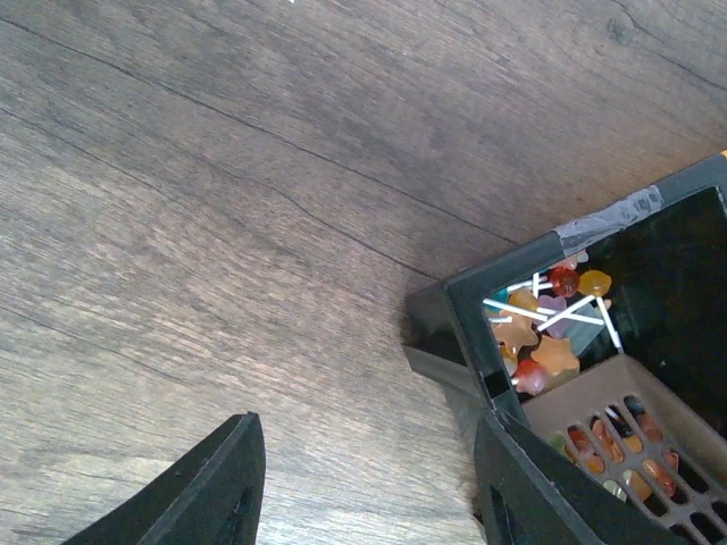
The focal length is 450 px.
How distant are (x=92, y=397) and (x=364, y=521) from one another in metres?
0.13

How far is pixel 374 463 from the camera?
0.20 meters

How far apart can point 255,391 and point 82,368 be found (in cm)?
7.0

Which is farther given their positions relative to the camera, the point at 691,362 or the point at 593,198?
the point at 593,198

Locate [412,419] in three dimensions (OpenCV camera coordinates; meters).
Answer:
(0.021, 0.068, 0.210)

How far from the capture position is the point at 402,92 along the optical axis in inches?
8.53

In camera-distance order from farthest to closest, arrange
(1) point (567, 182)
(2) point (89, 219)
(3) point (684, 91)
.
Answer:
(3) point (684, 91)
(1) point (567, 182)
(2) point (89, 219)

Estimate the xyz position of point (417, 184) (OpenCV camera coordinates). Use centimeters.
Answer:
(2.4, -4.5, 21.6)

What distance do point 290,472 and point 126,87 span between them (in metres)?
0.18

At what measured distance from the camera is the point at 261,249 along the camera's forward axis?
0.651 feet

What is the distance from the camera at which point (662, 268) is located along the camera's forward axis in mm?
187

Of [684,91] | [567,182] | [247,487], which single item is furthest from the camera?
[684,91]

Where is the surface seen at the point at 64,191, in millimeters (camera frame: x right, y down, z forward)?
(-125, -35, 182)

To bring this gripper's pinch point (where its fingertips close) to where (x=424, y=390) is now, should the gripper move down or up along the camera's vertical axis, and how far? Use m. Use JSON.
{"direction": "down", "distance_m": 0.019}

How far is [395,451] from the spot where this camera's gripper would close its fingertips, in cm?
12.3

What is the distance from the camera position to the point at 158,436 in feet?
0.61

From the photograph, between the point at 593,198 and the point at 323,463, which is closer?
the point at 323,463

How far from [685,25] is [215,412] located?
33.2 centimetres

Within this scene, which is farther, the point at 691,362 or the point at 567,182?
the point at 567,182

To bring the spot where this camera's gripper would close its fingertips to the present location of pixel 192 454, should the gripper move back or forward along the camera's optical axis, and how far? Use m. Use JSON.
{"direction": "back", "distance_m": 0.023}

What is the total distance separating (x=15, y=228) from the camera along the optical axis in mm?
177

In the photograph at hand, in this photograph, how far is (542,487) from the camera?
0.200ft

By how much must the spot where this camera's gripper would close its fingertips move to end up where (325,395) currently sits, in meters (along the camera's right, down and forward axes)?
(-0.020, 0.019, 0.107)

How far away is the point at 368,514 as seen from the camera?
20.4cm

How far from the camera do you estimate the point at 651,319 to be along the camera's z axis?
0.661 ft

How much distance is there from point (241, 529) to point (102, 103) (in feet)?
0.60

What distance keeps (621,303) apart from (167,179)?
0.715 ft
